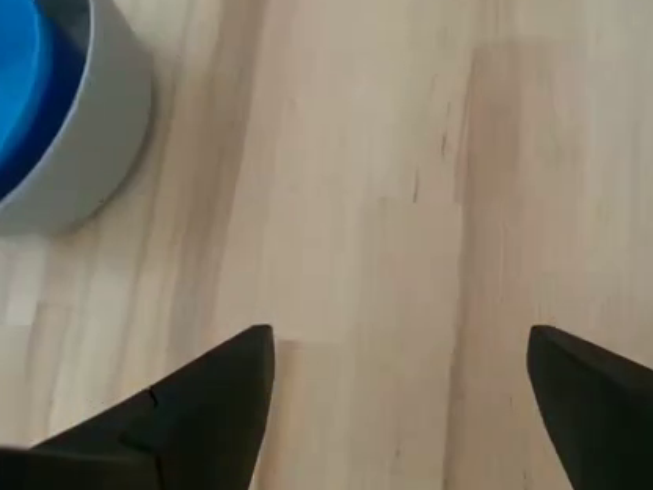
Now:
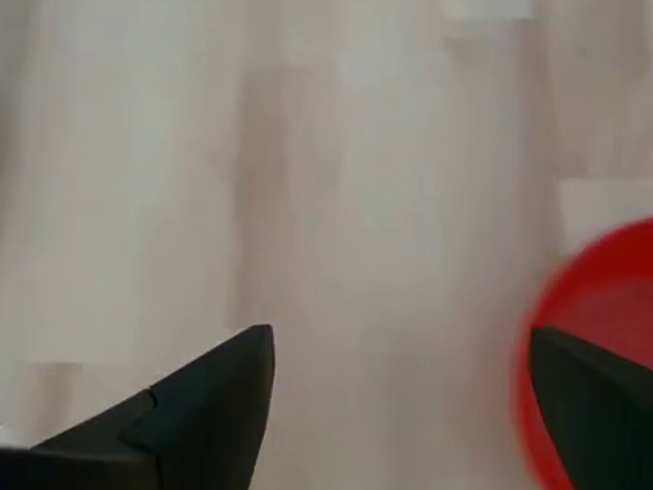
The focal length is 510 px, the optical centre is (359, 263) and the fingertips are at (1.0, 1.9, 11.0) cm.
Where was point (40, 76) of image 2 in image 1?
[271, 65]
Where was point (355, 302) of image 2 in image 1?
[596, 304]
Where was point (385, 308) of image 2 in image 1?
[633, 314]
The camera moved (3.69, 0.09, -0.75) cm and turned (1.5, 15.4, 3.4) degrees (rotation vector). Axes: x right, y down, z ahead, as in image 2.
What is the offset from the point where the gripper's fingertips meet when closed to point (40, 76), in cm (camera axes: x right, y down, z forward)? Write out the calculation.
Same point in image 1: (271, 65)
Lens distortion: small
With the camera's turn undone = (271, 65) rotated by (-1.5, -15.4, -3.4) degrees = (108, 73)
Shift in x = 108 - 40 = 68 px
Pixels from centre = 108 - 359 = -251 px
Depth = (focal length * move right - pixels from centre * move ahead) / shift = (510 * 3.69 - (-251) * (-0.75)) / 68 = (1881.9 - 188.25) / 68 = 1693.65 / 68 = 24.9 cm
Right of the camera: about -15.8 cm
Down from the camera: about -9.3 cm
From the fingertips = (right, down, depth) - fingertips = (-15.8, -9.3, 24.9) - (1.0, 1.9, 11.0) = (-16.8, -11.2, 13.9) cm
Between the fingers? no
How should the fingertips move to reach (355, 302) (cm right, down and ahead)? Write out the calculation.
Same point in image 1: (596, 304)
Lens distortion: small
With the camera's turn undone = (596, 304) rotated by (-1.5, -15.4, -3.4) degrees = (447, 305)
Shift in x = 447 - 355 = 92 px
Pixels from centre = 447 - 359 = 88 px
Depth = (focal length * move right - pixels from centre * move ahead) / shift = (510 * 3.69 - 88 * (-0.75)) / 92 = (1881.9 - (-66)) / 92 = 1947.9 / 92 = 21.2 cm
Right of the camera = (x - centre x) * depth / focal length = (355 - 359) * 21.2 / 510 = -0.2 cm
Down from the camera = (y - centre y) * depth / focal length = (302 - 263) * 21.2 / 510 = 1.6 cm
From the fingertips = (right, down, depth) - fingertips = (-0.2, 1.6, 21.2) - (1.0, 1.9, 11.0) = (-1.2, -0.3, 10.2) cm
Between the fingers? no
